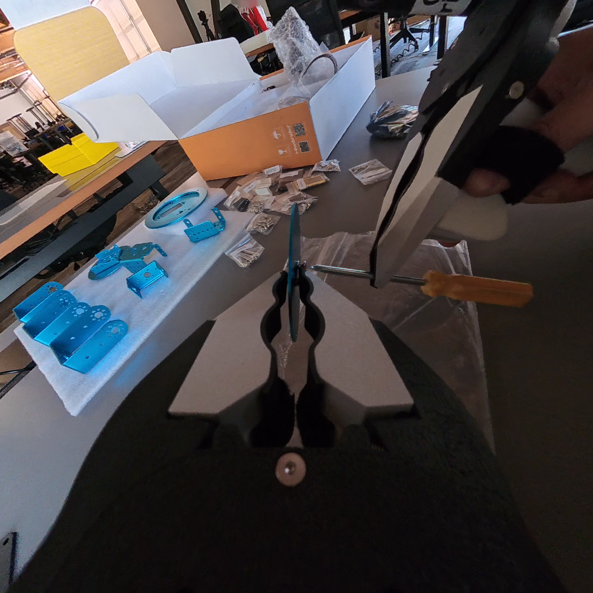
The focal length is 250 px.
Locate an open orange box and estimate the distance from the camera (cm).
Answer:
[251, 144], 42.2 cm

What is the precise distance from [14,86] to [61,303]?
7890 mm

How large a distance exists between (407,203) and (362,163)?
10.94 inches

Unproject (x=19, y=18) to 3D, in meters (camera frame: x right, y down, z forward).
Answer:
(-0.808, -0.812, 0.726)

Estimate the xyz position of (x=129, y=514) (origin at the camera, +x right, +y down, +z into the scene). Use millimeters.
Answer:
(-29, 38, 44)

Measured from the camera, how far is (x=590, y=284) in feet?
0.54

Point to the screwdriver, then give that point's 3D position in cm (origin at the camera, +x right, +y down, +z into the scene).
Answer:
(476,290), at (11.2, -0.4, 15.5)

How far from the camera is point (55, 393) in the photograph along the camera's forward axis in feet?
0.89

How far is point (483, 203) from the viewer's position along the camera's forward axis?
0.13 metres

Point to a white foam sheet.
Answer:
(179, 288)

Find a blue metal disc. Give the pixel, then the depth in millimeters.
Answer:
(295,267), 130 millimeters

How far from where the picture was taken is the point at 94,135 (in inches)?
22.35

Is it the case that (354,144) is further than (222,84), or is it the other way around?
(222,84)

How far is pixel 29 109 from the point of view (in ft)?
16.05

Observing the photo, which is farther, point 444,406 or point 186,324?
point 186,324

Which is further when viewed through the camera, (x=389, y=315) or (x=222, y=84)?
(x=222, y=84)

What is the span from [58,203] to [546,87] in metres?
1.23

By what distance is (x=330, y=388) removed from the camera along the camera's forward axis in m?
0.07

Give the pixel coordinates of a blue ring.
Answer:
[177, 209]

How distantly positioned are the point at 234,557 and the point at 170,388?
4.3 centimetres

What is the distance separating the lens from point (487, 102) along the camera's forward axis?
0.332 ft

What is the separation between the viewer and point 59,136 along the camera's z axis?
190.05 inches
